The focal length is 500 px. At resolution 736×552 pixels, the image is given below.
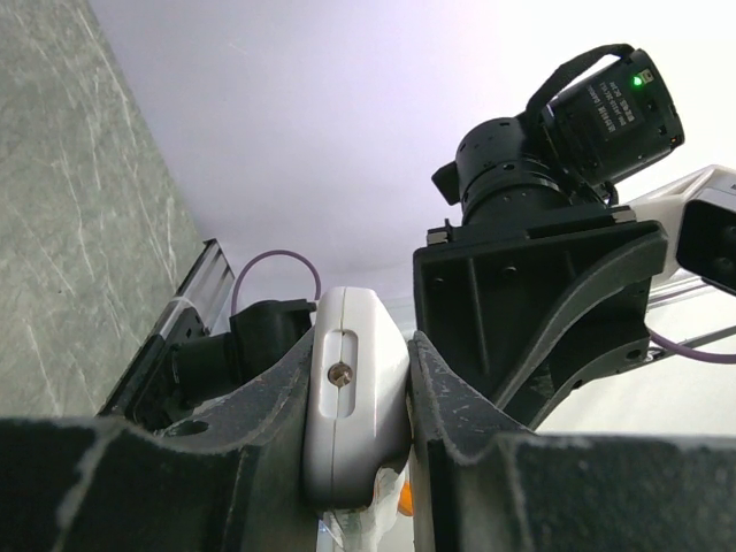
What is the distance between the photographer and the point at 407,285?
81.6 cm

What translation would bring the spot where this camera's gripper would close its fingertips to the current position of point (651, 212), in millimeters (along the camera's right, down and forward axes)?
(127, -47, 69)

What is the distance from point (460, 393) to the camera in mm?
101

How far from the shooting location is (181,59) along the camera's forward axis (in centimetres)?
65.4

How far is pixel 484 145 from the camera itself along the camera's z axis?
0.919 ft

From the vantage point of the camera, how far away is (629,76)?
0.788 feet

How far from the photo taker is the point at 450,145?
729 mm

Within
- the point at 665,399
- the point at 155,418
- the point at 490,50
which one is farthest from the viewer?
the point at 665,399

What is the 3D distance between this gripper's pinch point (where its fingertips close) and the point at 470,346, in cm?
5.8

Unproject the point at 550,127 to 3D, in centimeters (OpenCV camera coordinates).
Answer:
(9.8, -8.0, 26.2)

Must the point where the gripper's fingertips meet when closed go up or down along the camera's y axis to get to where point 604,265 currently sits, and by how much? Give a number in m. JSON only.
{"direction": "up", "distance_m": 0.023}

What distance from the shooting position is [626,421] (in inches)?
43.42

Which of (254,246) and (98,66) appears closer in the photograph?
(98,66)

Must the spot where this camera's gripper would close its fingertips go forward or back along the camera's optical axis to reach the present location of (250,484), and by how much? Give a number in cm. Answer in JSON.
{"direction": "back", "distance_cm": 8.7}

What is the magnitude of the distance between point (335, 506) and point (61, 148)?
476 mm

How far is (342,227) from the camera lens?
768 mm

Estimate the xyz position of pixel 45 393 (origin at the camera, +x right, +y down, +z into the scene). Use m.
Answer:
(-0.221, 0.081, 0.348)

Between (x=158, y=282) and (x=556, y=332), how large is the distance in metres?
0.473

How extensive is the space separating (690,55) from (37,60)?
0.841 m

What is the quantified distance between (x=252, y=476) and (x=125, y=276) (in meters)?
0.485

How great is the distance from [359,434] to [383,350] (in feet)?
0.061

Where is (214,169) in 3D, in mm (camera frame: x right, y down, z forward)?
(-217, -151, 716)

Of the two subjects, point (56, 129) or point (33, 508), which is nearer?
point (33, 508)

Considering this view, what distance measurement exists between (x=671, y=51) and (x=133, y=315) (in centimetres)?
81.9

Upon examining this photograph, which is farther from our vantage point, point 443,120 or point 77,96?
point 443,120

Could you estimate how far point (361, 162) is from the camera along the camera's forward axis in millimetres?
729

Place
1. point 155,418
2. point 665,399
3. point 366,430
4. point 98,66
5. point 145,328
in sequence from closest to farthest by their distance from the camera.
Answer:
point 366,430
point 155,418
point 145,328
point 98,66
point 665,399
